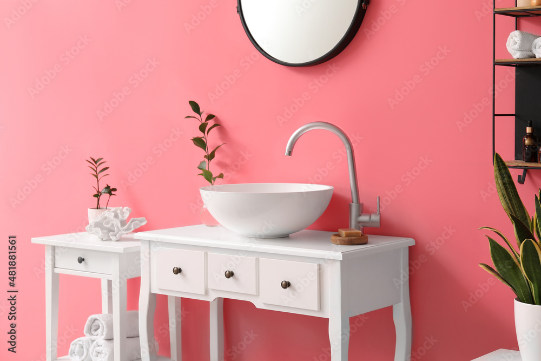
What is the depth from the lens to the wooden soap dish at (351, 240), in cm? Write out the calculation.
Opposite edges: (330, 239), (368, 240)
Actual size across the view ≈ 11.2 cm
Apparent size = √((368 - 330)² + (240 - 239)²) = 38 px
Focal length ≈ 590 px
Depth = focal length × actual size / apparent size = 590 × 11.2 / 38 = 173.9 cm
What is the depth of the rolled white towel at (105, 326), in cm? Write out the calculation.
Opposite edges: (84, 328), (138, 323)
Actual size across the view ≈ 21.8 cm
Apparent size = √((138 - 84)² + (328 - 323)²) = 54 px
Depth = focal length × actual size / apparent size = 590 × 21.8 / 54 = 238.2 cm
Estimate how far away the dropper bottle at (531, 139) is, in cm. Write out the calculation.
Opposite edges: (530, 120), (530, 162)
Actual size across the view ≈ 11.7 cm
Apparent size = 162 - 120 = 42 px
Depth = focal length × actual size / apparent size = 590 × 11.7 / 42 = 164.4 cm
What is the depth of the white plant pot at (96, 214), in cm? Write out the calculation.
Opposite edges: (89, 223), (111, 207)
Actual size across the view ≈ 11.5 cm
Apparent size = √((111 - 89)² + (223 - 207)²) = 27 px
Depth = focal length × actual size / apparent size = 590 × 11.5 / 27 = 251.3 cm
